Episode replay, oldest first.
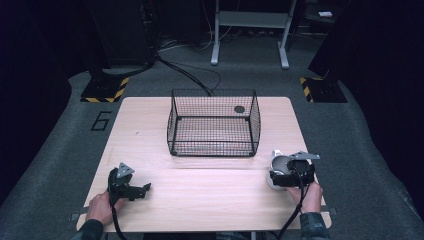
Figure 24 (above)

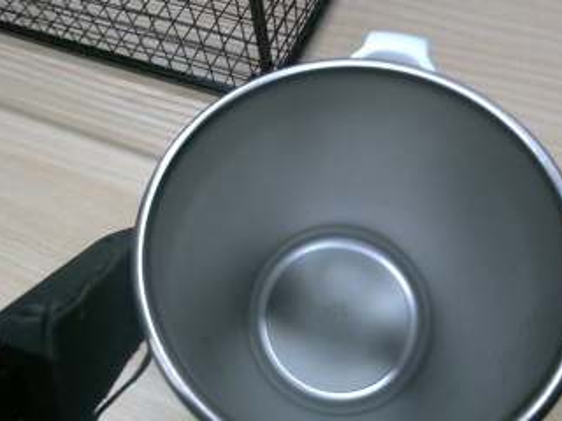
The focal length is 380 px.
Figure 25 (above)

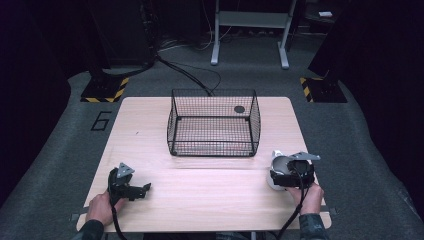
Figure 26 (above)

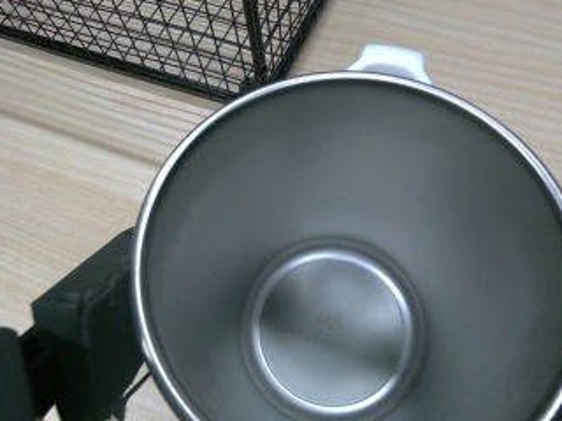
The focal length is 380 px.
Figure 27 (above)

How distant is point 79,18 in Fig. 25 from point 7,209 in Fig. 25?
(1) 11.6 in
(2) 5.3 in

2

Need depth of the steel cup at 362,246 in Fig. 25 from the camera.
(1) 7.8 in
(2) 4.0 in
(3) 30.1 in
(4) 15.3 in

2

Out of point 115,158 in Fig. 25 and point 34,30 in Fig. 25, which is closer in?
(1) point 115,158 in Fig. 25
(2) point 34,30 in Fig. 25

1

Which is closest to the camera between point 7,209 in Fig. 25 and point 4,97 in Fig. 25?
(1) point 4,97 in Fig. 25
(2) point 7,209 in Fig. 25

2

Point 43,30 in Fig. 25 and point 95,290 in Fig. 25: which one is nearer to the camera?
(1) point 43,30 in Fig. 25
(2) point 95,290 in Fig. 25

2

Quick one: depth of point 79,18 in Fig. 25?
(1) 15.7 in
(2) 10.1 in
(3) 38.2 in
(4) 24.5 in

2

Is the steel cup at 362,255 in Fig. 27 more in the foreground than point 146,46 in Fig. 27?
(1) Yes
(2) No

1

